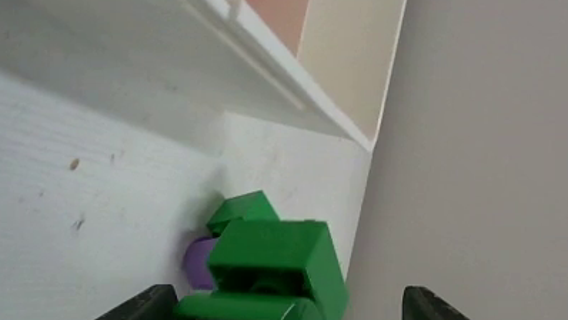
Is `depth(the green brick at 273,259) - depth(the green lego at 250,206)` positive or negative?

Negative

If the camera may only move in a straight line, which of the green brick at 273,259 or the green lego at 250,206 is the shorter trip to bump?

The green brick

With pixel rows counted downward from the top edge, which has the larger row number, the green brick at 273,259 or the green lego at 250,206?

The green brick

